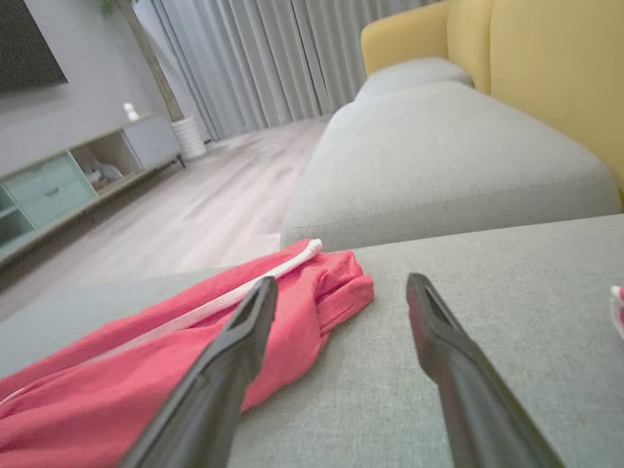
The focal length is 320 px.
| the long sofa located at (441, 163) observed depth | 0.55 metres |
